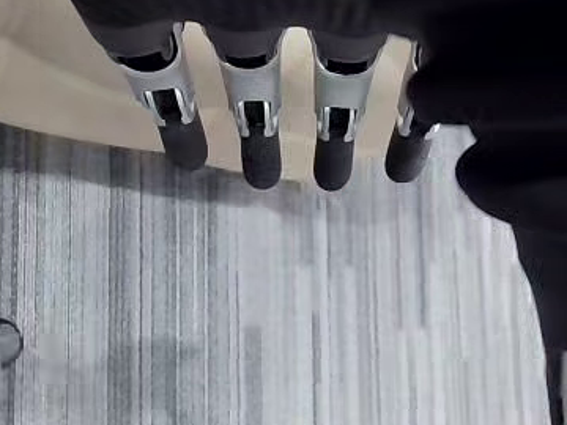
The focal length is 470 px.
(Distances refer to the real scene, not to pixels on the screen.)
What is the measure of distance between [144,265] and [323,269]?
0.305 m

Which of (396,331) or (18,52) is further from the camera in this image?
(396,331)

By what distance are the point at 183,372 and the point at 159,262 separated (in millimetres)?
155

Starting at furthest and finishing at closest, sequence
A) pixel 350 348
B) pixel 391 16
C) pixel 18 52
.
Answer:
pixel 350 348 > pixel 18 52 > pixel 391 16

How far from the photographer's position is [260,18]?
0.085 metres

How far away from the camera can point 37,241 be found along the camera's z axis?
23.95 inches

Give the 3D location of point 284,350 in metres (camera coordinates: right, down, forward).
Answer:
(0.002, 0.223, 0.763)

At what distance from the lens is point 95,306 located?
24.76 inches

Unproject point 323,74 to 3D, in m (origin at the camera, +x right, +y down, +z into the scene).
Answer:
(0.012, -0.040, 0.141)

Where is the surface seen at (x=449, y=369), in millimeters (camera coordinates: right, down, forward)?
(367, 347, 994)

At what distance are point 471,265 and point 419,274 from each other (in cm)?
20.7

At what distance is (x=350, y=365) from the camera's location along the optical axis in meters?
0.833

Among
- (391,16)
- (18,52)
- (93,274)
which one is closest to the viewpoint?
(391,16)

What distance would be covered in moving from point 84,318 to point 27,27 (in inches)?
13.98

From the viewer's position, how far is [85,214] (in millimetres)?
644

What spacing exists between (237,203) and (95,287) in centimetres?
23.3

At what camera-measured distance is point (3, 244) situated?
1.932 ft

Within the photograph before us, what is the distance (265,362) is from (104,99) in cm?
43.2

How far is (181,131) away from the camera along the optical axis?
0.504ft

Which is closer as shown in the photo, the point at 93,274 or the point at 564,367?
the point at 564,367

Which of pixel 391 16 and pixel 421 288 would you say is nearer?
pixel 391 16

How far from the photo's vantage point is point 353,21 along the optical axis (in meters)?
0.075

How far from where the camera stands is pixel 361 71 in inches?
5.34
